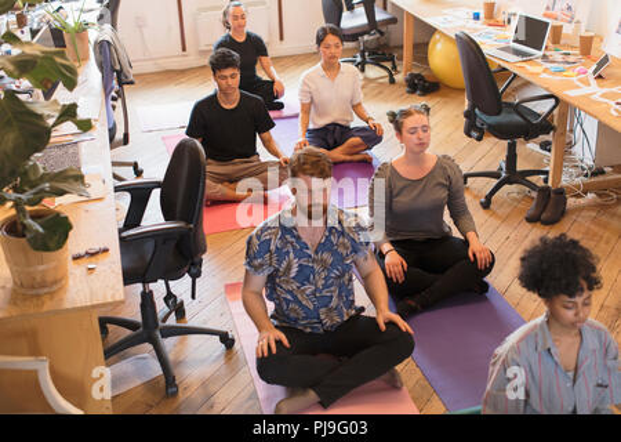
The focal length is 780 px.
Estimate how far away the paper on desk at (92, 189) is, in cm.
295.9
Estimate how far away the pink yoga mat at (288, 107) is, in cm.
570.3
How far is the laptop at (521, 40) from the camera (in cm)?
460.2
